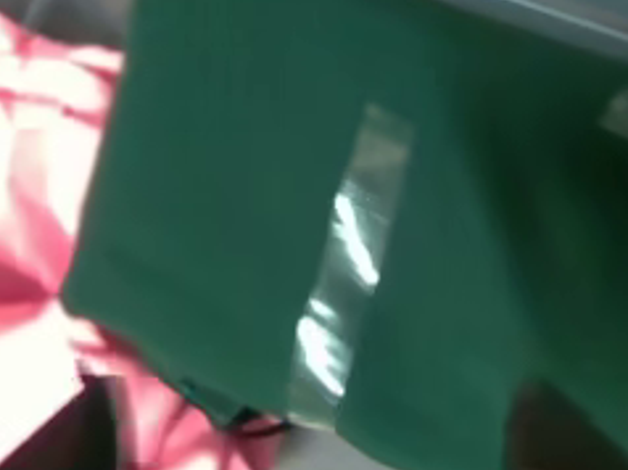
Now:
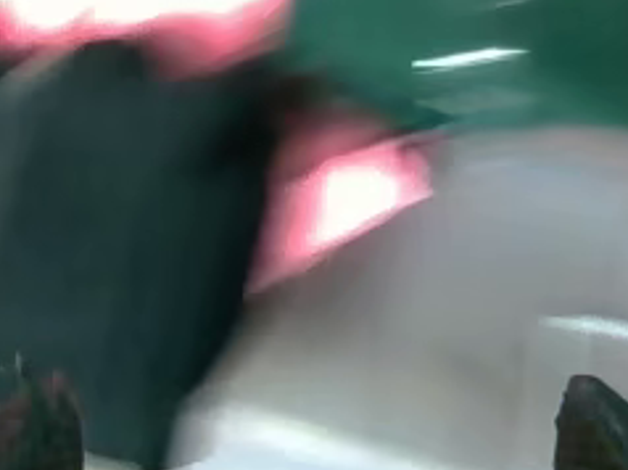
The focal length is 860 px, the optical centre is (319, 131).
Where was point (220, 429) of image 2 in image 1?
out of view
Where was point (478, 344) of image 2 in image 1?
out of view
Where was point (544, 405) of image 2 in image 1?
out of view
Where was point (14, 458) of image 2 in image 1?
on the gripper
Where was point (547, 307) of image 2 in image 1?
out of view
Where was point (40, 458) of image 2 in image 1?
on the gripper
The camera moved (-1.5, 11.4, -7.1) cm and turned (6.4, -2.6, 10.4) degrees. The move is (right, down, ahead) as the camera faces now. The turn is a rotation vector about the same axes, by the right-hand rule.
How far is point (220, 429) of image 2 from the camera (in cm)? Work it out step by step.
In image 1: out of view, so can't triangulate
Depth by eye ≈ 32.6 cm
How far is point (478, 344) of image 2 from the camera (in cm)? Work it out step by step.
In image 1: out of view, so can't triangulate
Depth by eye ≈ 31.0 cm
